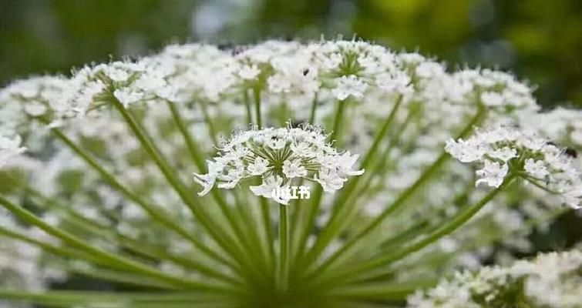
the slender stalk near (425, 240) width across (inches) = 0.1
the pollen-covered florets near (277, 160) end-to-end length (inches) = 2.0
line length the pollen-covered florets near (277, 160) to the slender stalk near (425, 240) (inches) = 3.1
the pollen-covered florets near (277, 160) camera depth (inches) = 16.1
